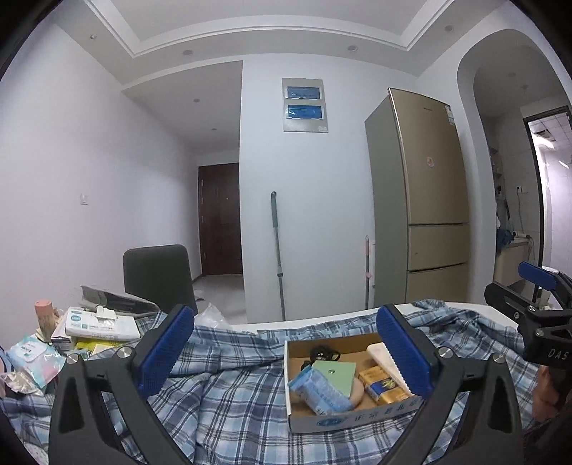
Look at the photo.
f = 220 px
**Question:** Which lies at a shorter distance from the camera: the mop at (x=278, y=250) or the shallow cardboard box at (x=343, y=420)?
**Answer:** The shallow cardboard box sits closer.

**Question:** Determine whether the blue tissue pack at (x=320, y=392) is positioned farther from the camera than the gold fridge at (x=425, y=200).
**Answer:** No

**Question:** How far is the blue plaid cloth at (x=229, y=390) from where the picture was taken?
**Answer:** It's 27.3 centimetres away.

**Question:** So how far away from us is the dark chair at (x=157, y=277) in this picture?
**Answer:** Roughly 90.5 centimetres from the viewpoint.

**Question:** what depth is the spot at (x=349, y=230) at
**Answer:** About 150.0 centimetres from the camera.

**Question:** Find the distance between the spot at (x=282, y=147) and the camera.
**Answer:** Depth: 144.6 centimetres.

